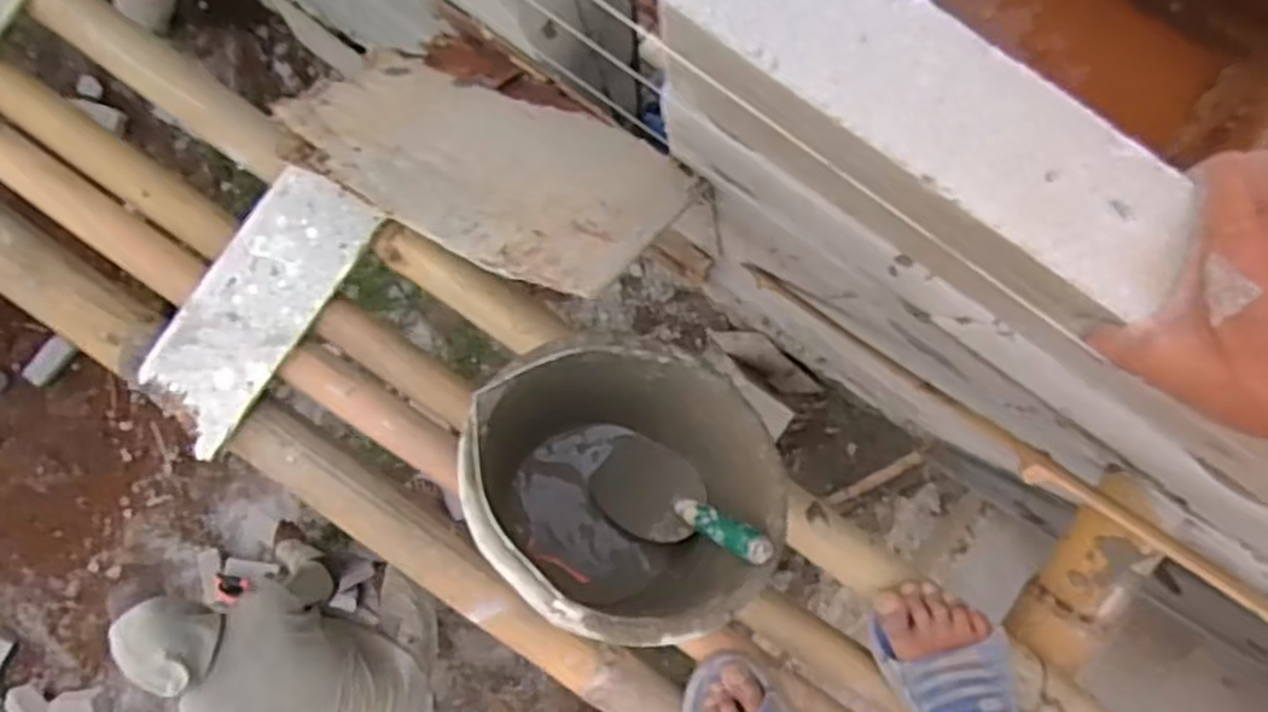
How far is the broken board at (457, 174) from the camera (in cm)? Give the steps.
Edges: (277, 102), (664, 230)
Actual size ≈ 39.6 cm
Size in the image = √((664 − 277)² + (230 − 102)²) = 408 px
Focal length ≈ 880 px
Depth = focal length × actual size / size in the image = 880 × 39.6 / 408 = 85.4 cm
